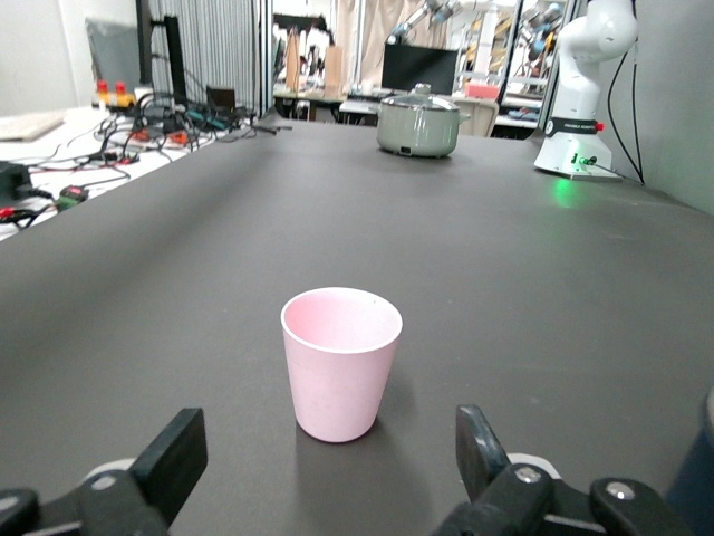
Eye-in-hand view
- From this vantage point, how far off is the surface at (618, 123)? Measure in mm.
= 1202
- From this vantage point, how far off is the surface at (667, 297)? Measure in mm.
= 524
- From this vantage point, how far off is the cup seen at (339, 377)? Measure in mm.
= 249
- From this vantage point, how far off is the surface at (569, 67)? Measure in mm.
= 1133
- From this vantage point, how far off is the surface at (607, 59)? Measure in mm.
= 1056
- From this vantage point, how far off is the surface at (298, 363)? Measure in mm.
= 258
